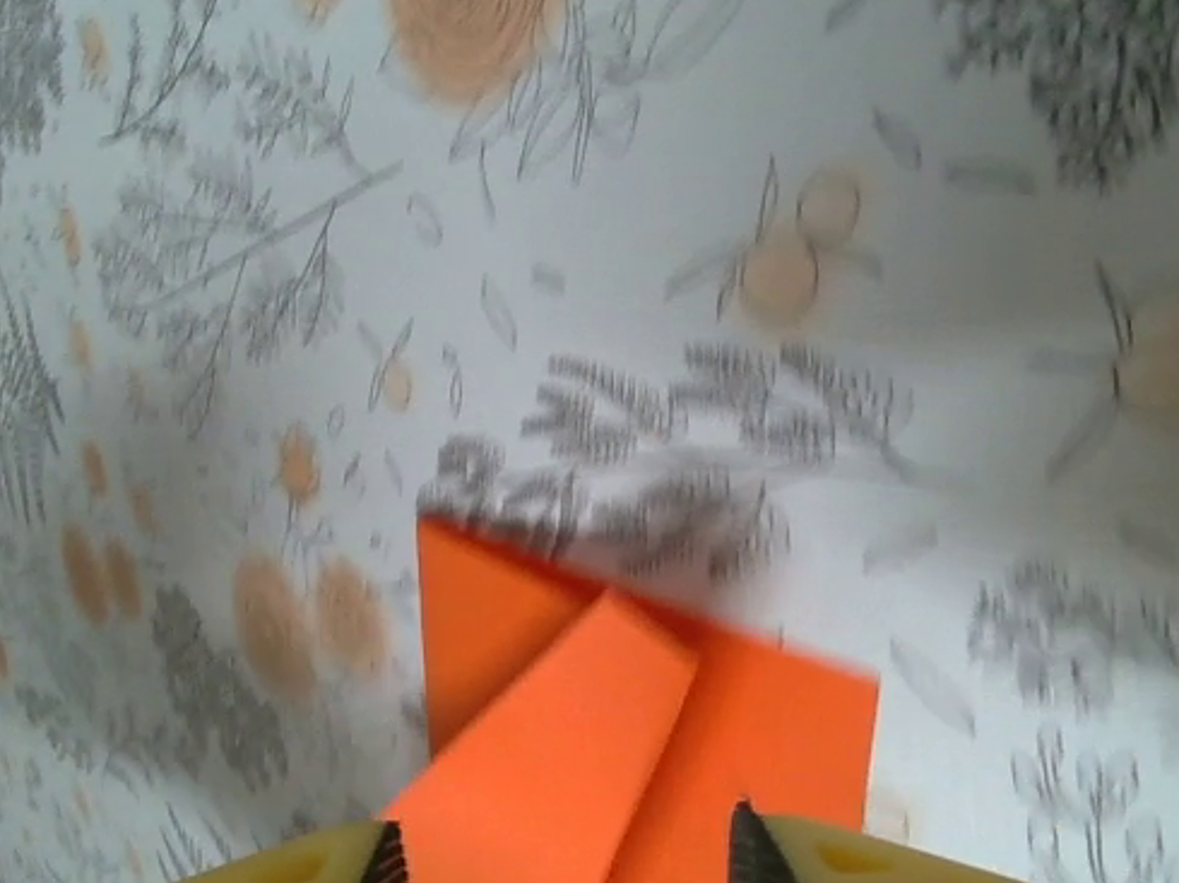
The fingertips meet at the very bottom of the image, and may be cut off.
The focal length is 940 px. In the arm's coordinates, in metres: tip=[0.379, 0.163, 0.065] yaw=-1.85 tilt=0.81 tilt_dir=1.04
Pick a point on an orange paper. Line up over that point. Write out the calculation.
Orange paper: pixel (775, 725)
Where the gripper would land: (847, 682)
Offset right in the image ≈ -0.010 m
Offset up in the image ≈ -0.011 m
Image right, in the arm's axes = (cos(yaw), sin(yaw)) = (cos(-1.85), sin(-1.85)) = (-0.276, -0.961)
Image up, in the arm's axes = (-sin(yaw), cos(yaw)) = (0.961, -0.276)
Move = offset right * image right + offset up * image up = -0.010 * (-0.276, -0.961) + (-0.011) * (0.961, -0.276) = (-0.008, 0.013) m
New position = tip + move = (0.379, 0.163) + (-0.008, 0.013) = (0.371, 0.176) m
Length of the move = sqrt((-0.008)^2 + 0.013^2) = 0.015 m
Lined up before moving (within 0.02 m)? 0.015 < 0.02, so yes
